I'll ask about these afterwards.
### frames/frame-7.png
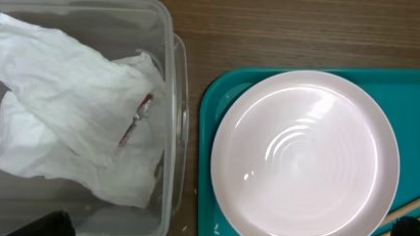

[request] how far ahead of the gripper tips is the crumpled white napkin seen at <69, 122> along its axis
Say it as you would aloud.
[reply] seven inches
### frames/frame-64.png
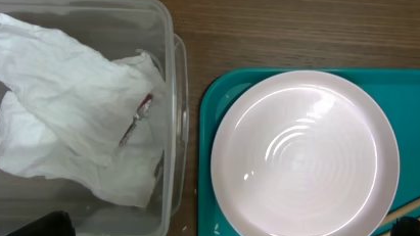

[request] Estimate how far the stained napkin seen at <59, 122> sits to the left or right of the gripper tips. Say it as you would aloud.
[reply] six inches to the left
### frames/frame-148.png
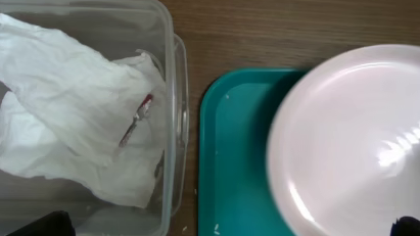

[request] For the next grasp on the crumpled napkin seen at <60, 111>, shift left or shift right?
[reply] left
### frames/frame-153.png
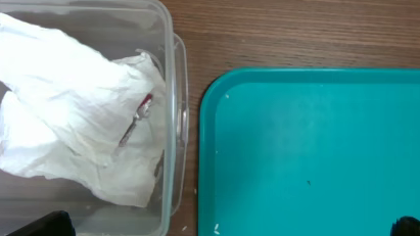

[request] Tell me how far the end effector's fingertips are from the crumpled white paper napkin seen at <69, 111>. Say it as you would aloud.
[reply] ten inches
